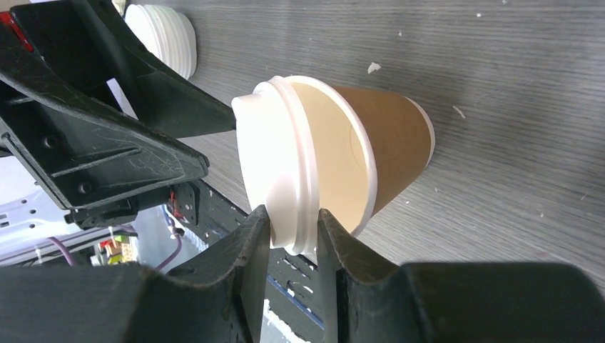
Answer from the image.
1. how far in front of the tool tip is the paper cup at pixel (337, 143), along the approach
2.2 centimetres
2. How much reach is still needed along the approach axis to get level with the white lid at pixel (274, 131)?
0.8 centimetres
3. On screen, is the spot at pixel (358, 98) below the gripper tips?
no
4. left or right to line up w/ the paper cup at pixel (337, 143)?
right
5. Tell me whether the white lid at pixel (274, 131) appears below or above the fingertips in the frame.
above
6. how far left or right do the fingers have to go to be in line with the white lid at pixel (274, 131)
left: 0.6 centimetres
